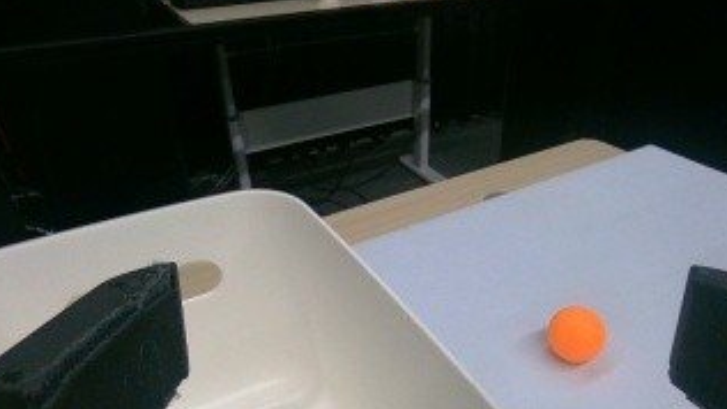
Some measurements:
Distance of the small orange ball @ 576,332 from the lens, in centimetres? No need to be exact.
Its depth is about 35cm.
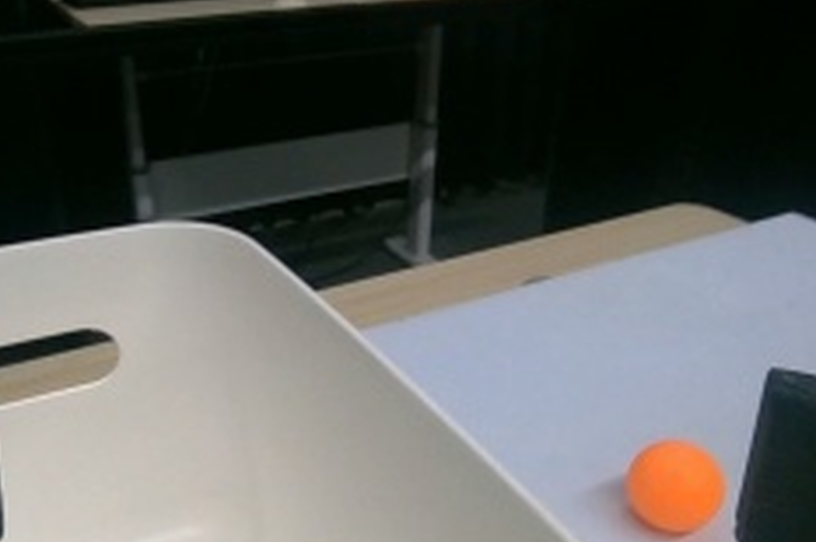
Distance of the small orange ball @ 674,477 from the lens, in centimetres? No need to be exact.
Its depth is about 33cm.
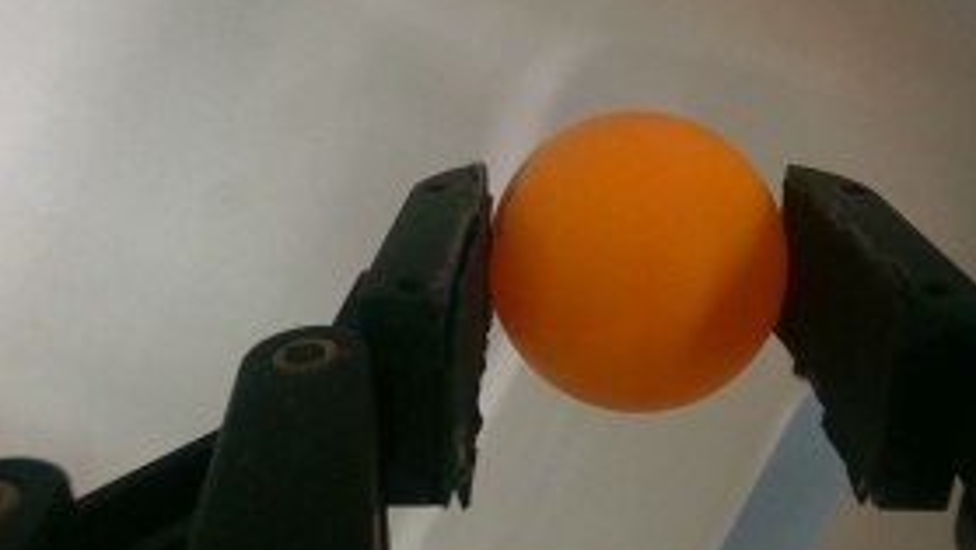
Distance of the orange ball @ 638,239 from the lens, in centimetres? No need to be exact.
Its depth is about 8cm.
